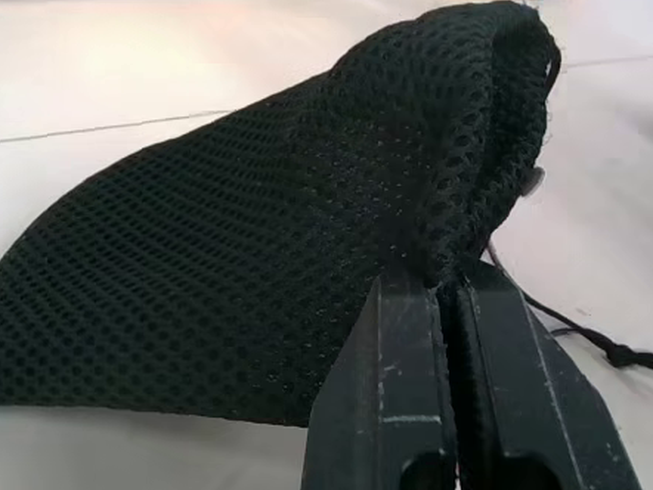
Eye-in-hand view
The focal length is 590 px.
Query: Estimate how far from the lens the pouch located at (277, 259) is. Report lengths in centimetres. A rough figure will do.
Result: ~13cm.
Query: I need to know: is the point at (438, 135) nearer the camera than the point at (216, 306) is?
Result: Yes.
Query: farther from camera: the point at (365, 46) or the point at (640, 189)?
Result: The point at (640, 189).
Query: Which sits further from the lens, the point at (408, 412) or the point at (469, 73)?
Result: The point at (469, 73).
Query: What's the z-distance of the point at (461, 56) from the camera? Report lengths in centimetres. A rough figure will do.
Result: ~10cm.
